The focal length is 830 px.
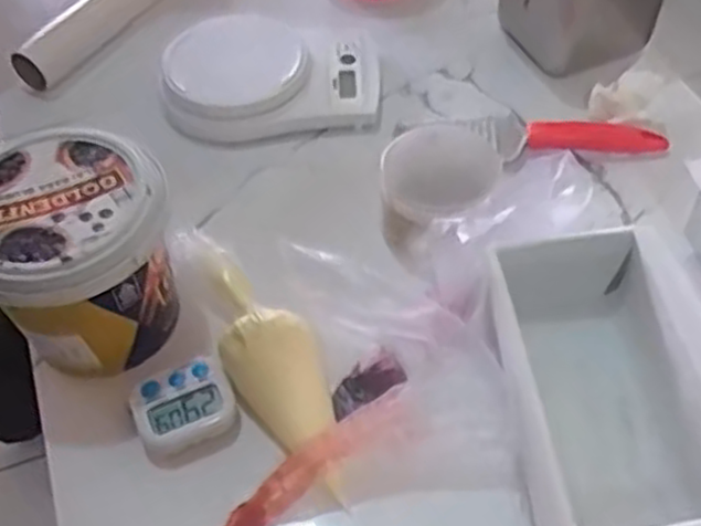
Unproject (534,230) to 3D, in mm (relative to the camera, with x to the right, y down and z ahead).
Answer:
(133, -23, 595)

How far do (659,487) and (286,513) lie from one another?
0.745 feet

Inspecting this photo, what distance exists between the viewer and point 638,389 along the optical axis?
1.778 ft

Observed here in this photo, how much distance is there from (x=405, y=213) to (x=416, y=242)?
2.5cm

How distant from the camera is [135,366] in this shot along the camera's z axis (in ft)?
1.909

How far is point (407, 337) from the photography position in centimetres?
51.0

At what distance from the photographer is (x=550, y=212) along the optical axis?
61.3 cm

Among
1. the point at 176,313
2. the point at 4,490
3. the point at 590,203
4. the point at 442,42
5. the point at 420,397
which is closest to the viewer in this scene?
the point at 420,397

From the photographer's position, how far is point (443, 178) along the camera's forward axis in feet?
2.118

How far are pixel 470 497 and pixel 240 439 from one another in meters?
0.154

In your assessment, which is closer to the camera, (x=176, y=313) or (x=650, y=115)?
(x=176, y=313)

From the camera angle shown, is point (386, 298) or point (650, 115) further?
point (650, 115)

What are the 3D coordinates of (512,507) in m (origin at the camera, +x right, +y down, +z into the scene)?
(0.099, 0.149, 0.502)

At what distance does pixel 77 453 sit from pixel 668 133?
518 millimetres

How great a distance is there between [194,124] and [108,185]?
180 mm

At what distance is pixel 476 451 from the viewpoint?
0.508 meters

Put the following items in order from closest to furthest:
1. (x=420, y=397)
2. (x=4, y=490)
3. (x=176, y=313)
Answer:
1. (x=420, y=397)
2. (x=176, y=313)
3. (x=4, y=490)

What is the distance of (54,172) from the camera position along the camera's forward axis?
527 mm

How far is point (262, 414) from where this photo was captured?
56.9 cm

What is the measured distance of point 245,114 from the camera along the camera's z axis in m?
0.696

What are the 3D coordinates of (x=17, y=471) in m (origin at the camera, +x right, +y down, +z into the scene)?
(-0.555, 0.347, 1.412)

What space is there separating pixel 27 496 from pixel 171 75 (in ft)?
3.093
